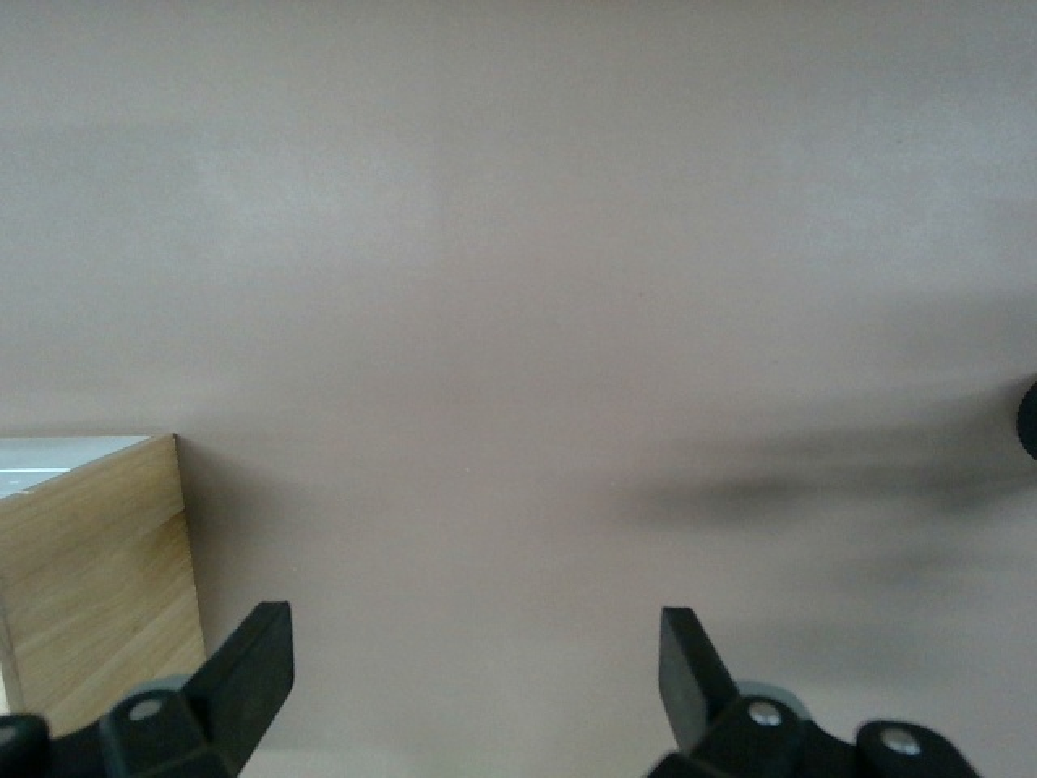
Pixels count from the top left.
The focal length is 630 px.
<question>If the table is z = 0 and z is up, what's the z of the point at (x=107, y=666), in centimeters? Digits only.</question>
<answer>12.0</answer>
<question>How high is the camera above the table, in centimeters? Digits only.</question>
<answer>54.1</answer>
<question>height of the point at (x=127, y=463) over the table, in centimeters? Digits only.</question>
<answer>6.3</answer>
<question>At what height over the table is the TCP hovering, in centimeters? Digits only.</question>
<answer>39.2</answer>
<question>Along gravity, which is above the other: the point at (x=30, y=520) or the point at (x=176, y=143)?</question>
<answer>point at (x=30, y=520)</answer>
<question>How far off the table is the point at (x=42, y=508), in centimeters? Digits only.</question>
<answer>15.1</answer>
